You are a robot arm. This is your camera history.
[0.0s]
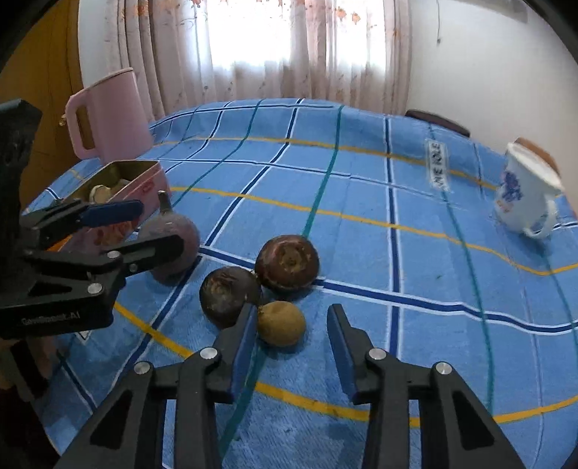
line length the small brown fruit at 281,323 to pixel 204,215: 0.147 m.
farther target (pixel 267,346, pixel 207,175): Pixel 207,175.
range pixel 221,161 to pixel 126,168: 0.153 m.
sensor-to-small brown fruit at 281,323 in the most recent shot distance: 0.113 m.
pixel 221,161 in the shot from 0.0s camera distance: 0.316 m.
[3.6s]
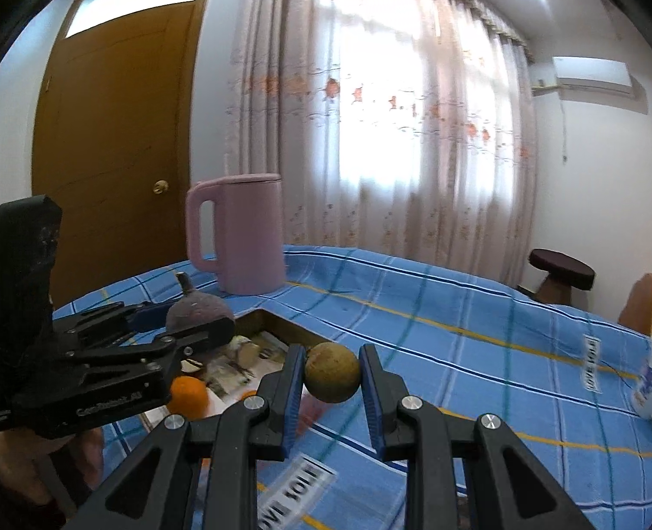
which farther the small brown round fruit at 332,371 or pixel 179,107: Pixel 179,107.
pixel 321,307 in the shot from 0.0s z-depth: 0.141 m.
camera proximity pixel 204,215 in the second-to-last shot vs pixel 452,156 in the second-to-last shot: Pixel 204,215 in the second-to-last shot.
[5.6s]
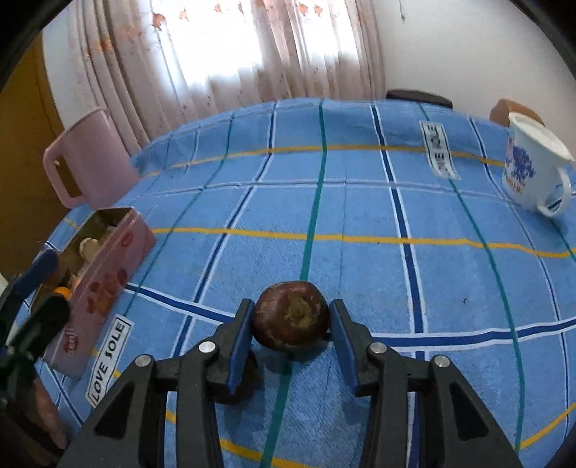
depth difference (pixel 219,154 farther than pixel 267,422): 0.235 m.
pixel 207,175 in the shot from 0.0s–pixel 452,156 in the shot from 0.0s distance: 0.355 m.
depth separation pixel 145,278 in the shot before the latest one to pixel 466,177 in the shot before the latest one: 0.994 m.
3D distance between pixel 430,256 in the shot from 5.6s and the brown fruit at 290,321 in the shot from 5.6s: 0.112 m.
